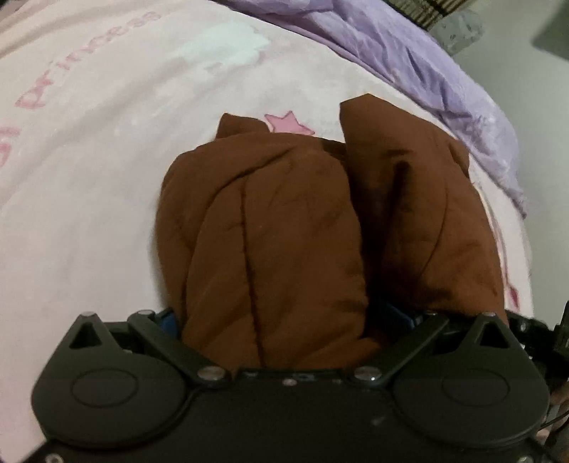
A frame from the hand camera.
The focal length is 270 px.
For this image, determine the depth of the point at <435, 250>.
103 millimetres
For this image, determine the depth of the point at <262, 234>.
112 millimetres
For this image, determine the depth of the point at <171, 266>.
123 millimetres
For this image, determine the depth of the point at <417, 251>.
106 millimetres
